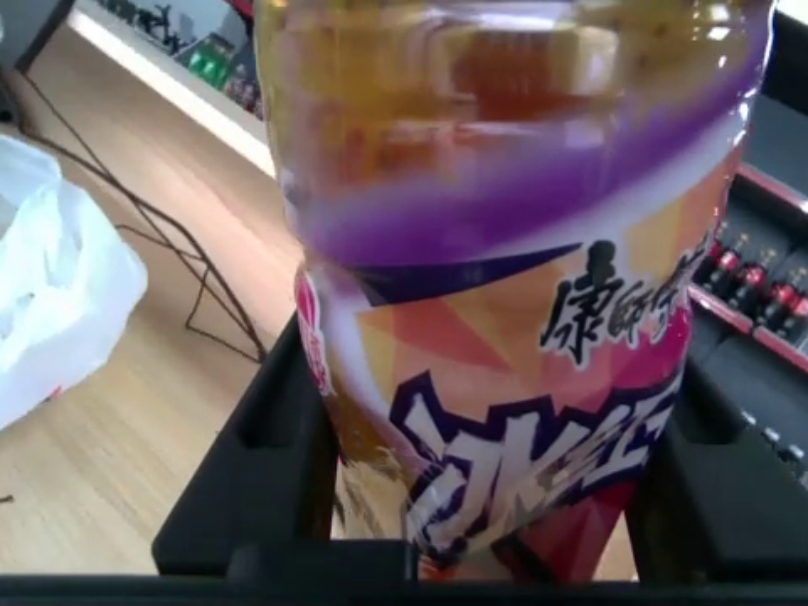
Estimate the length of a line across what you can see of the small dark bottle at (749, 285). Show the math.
True size: about 21.8 cm
Edge pixels: (739, 309), (764, 250)
Size in the image = sqrt((764 - 739)^2 + (309 - 250)^2) = 64 px
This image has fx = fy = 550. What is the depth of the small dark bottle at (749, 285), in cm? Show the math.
Depth = focal length * true size / size in the image = 550 * 21.8 / 64 = 187.3 cm
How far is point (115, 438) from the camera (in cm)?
33.0
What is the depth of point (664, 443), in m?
0.081
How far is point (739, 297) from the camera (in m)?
1.807
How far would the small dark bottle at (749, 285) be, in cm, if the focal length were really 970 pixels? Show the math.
Depth = focal length * true size / size in the image = 970 * 21.8 / 64 = 330.4 cm
